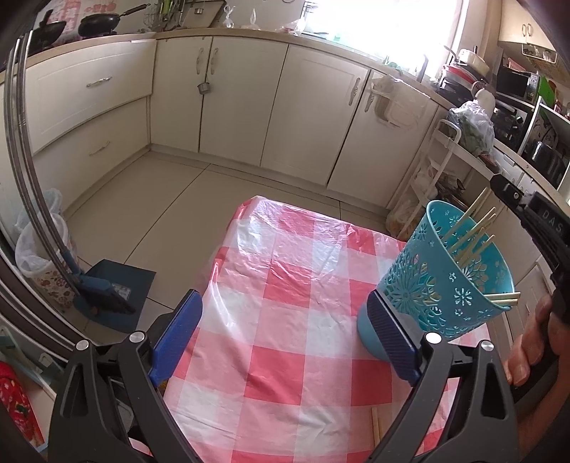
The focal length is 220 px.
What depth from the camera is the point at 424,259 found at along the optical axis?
142mm

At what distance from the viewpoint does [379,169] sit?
1.007m

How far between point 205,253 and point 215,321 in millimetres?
620

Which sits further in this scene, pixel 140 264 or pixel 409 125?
pixel 409 125

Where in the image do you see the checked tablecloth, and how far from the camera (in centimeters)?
(285, 320), 22.5 centimeters

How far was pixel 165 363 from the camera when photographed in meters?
0.064

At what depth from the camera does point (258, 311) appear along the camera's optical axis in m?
0.224

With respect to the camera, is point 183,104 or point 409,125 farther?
point 183,104

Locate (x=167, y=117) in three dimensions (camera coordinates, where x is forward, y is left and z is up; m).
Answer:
(0.994, 0.652, 0.643)

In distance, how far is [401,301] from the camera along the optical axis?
16.5 cm

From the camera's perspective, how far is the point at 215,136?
1057 millimetres

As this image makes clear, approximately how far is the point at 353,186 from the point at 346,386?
1060 mm

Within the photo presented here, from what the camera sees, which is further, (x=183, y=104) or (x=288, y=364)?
(x=183, y=104)

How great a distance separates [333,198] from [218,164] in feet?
2.240

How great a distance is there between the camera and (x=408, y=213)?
0.915 m

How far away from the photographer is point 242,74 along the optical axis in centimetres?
81.3

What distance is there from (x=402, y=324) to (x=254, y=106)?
107.0 centimetres

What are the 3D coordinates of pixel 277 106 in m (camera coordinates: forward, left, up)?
(0.903, 0.026, 0.582)
